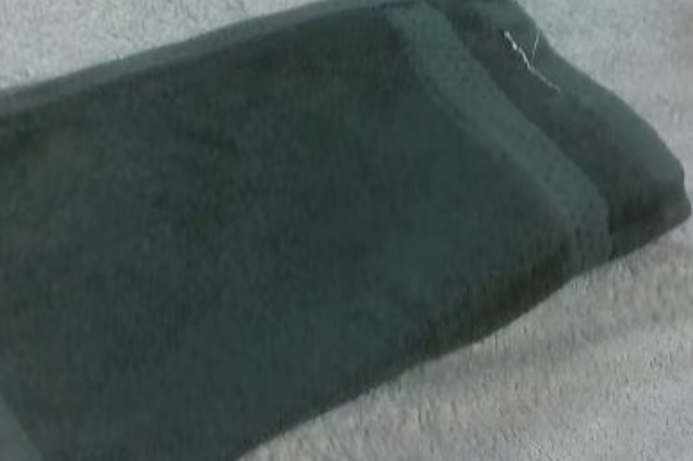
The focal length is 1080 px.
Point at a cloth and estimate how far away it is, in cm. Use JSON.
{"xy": [143, 260], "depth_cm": 34.8}
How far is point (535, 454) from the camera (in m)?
0.385
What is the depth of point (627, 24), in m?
0.499
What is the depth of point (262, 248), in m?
0.368
